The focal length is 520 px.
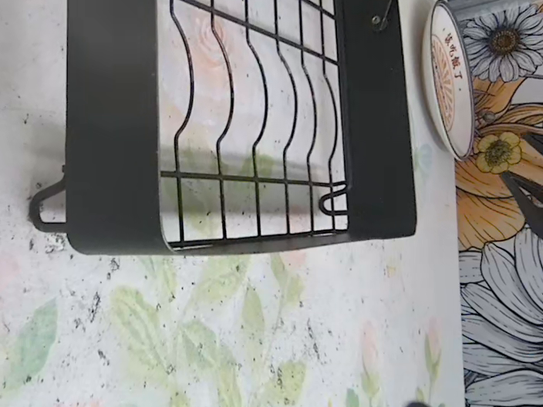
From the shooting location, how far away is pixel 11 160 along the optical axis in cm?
19.8

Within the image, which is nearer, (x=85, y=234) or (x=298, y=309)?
(x=85, y=234)

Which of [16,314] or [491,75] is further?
[491,75]

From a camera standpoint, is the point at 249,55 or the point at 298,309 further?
the point at 298,309

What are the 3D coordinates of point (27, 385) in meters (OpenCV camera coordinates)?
(-0.100, 0.070, 0.204)

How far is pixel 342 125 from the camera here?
43.3 centimetres

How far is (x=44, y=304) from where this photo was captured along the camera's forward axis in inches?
8.30

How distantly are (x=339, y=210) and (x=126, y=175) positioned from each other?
0.278m

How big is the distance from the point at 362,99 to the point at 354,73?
0.068ft

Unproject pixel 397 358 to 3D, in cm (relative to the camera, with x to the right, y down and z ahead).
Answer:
(11.3, 13.6, 56.8)

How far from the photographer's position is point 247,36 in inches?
12.55

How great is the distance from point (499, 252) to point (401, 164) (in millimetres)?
494

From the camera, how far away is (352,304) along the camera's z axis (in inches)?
19.17

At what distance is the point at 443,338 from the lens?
0.703 m

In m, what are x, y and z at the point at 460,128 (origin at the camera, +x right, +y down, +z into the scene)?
(0.252, -0.104, 0.805)

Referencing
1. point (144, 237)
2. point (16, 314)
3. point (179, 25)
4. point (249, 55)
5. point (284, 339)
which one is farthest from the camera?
point (284, 339)

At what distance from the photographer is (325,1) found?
0.418 meters

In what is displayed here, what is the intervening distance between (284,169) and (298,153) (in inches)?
1.32

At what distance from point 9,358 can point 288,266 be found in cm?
22.8

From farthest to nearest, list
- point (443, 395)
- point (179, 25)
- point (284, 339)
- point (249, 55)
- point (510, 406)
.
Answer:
1. point (510, 406)
2. point (443, 395)
3. point (284, 339)
4. point (249, 55)
5. point (179, 25)

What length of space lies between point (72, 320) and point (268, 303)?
165mm

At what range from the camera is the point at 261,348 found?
0.357 metres

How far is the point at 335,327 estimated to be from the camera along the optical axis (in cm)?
45.4
